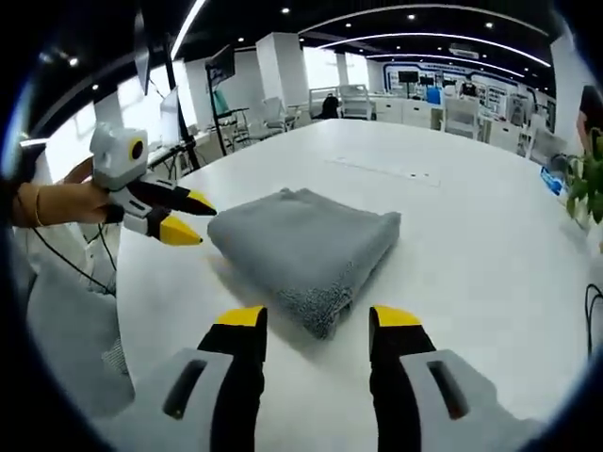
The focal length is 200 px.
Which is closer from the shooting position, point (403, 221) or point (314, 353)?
point (314, 353)

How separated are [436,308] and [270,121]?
3.644 m

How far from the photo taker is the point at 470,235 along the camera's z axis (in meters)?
0.220

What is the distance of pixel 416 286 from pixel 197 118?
492.2 centimetres

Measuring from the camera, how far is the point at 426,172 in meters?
0.387

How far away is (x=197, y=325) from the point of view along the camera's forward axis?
17.3 centimetres

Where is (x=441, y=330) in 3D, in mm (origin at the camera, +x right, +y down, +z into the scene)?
(122, 106, 136)

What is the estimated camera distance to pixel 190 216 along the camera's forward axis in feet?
1.237

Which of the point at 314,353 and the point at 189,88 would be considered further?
the point at 189,88

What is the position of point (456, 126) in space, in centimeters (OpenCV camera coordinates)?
(174.0, -111.6, 173.1)

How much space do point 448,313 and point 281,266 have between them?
6.76 inches

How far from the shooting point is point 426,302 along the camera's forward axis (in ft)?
0.543

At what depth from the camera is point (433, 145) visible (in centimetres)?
54.1

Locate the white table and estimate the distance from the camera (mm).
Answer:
(480,226), 229 mm

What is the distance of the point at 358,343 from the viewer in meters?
0.148

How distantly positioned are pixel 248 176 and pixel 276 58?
4.391m

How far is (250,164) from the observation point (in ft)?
1.898

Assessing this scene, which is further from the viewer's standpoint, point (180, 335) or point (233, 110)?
point (233, 110)

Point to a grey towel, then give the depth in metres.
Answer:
(306, 245), 0.188 metres
